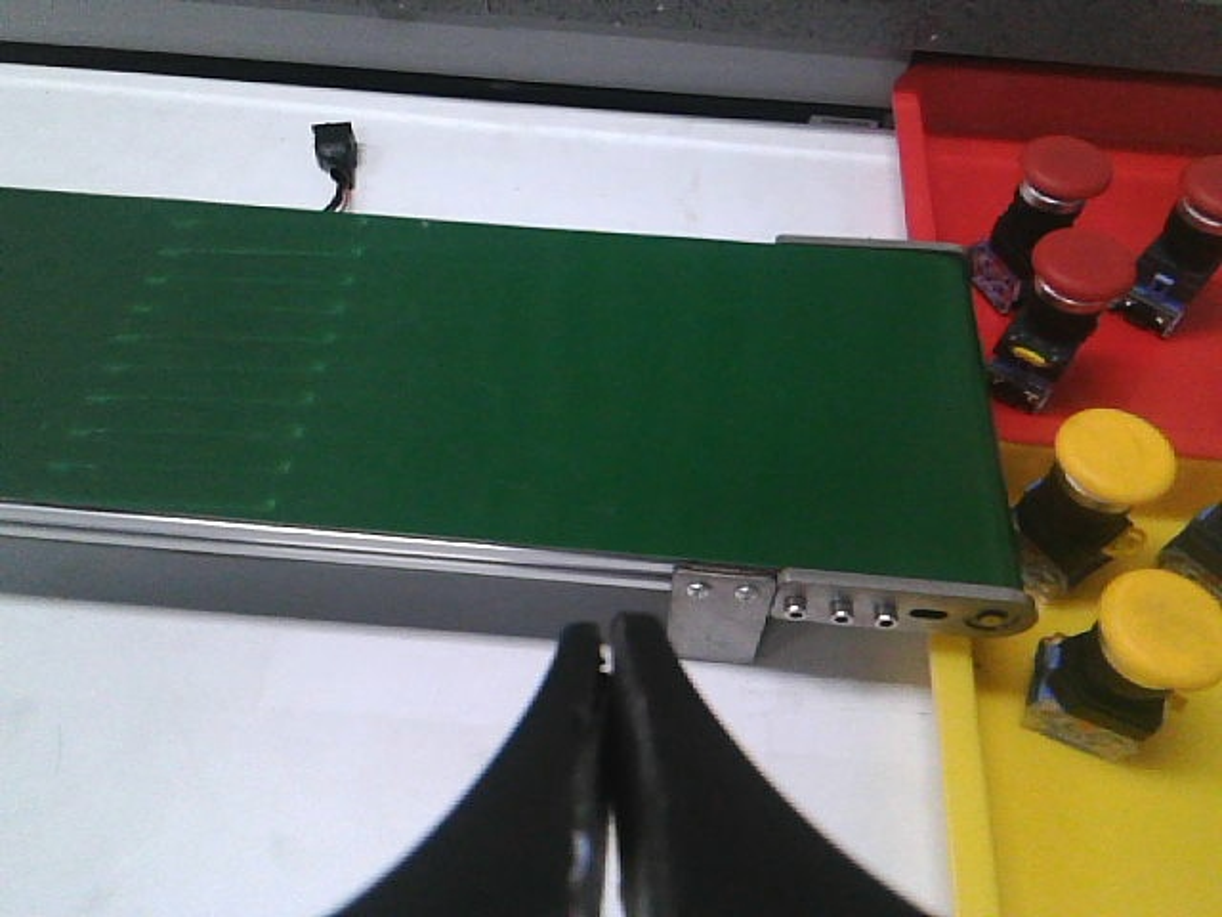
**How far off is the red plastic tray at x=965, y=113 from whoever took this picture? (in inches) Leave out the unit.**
20

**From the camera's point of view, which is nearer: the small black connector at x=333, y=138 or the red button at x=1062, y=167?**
red button

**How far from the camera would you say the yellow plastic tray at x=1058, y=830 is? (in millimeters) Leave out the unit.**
316

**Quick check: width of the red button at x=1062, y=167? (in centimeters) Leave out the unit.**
4

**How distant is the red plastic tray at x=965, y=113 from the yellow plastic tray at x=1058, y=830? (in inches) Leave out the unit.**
15

